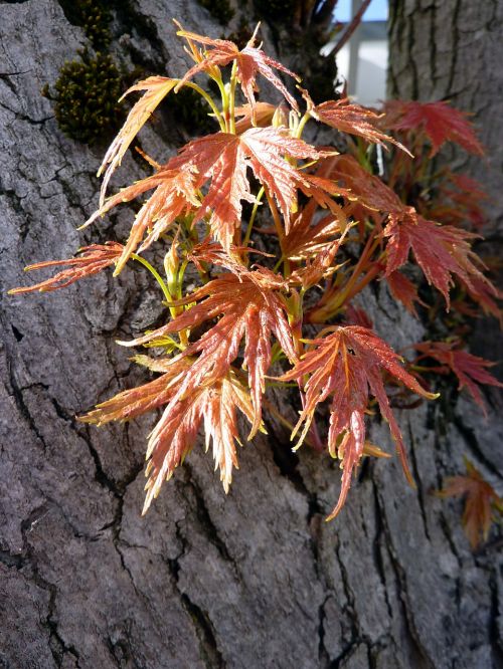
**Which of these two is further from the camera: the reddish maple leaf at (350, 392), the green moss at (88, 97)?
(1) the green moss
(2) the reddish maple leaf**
(1) the green moss

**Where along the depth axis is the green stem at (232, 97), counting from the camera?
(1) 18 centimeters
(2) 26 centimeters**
(2) 26 centimeters

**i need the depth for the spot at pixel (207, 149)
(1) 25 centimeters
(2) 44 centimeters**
(1) 25 centimeters

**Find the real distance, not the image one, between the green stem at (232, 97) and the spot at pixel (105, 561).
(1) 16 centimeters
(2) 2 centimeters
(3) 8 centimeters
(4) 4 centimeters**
(1) 16 centimeters

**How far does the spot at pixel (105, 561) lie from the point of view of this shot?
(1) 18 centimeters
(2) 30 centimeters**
(2) 30 centimeters

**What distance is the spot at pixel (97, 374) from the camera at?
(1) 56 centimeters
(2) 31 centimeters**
(2) 31 centimeters

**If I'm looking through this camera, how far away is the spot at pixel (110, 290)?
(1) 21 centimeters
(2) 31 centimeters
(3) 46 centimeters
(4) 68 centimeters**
(2) 31 centimeters

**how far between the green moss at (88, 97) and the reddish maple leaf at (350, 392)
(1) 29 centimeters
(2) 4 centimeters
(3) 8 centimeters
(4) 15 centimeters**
(4) 15 centimeters

